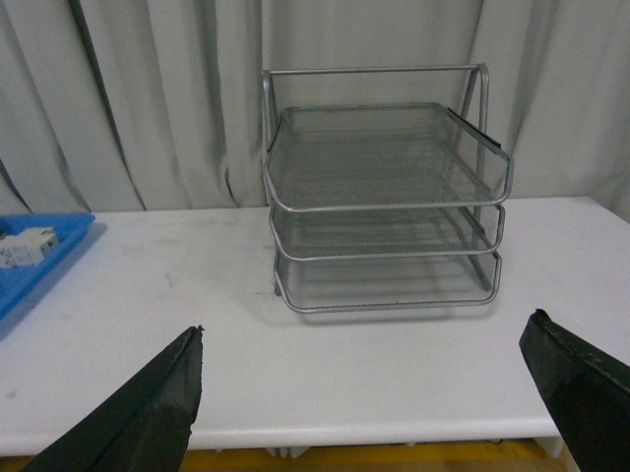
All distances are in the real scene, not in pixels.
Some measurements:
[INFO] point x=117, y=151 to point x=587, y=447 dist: 29.2 inches.
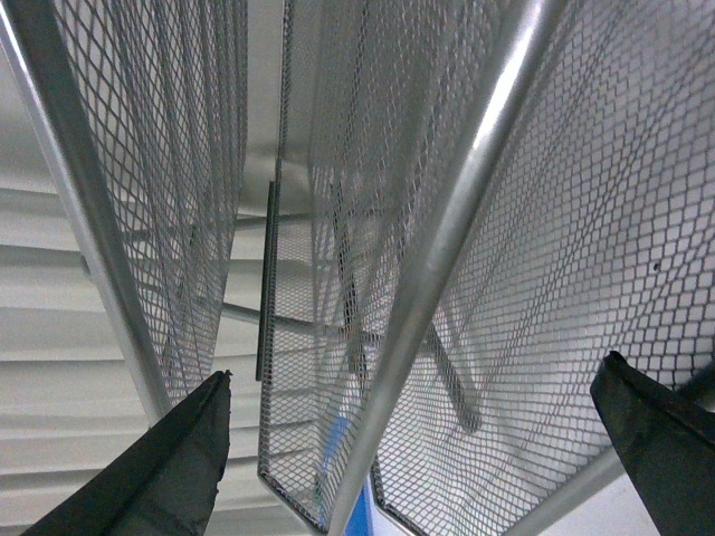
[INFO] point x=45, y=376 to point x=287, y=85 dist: 19.0 inches.
